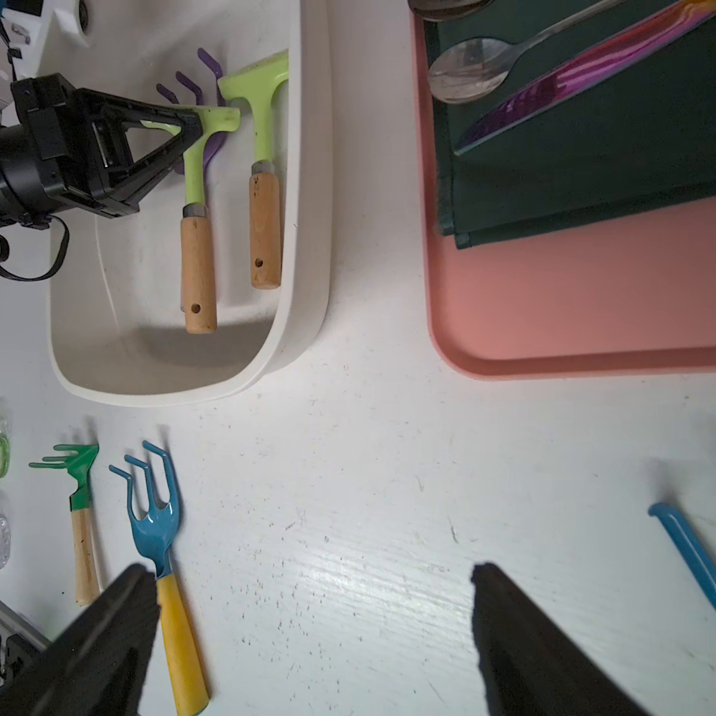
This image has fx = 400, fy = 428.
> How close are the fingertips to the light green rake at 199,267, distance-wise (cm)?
Approx. 25 cm.
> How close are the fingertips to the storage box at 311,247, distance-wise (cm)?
Approx. 18 cm.
